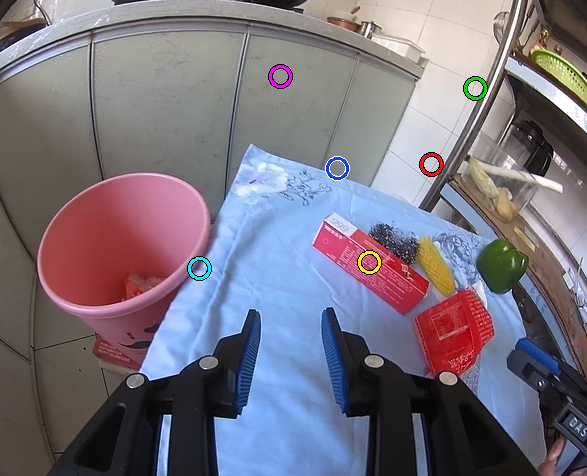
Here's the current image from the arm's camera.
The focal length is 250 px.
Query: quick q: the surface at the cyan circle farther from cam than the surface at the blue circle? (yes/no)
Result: no
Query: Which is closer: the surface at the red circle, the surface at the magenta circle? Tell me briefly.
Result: The nearer one is the surface at the magenta circle.
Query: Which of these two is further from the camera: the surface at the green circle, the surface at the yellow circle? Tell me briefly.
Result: My answer is the surface at the green circle.
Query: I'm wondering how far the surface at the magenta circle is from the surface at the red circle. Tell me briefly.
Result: ~723 millimeters
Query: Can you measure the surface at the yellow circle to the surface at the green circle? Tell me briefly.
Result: Estimated: 956 millimeters.
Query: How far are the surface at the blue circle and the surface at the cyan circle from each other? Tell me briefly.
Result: Approximately 923 millimeters.
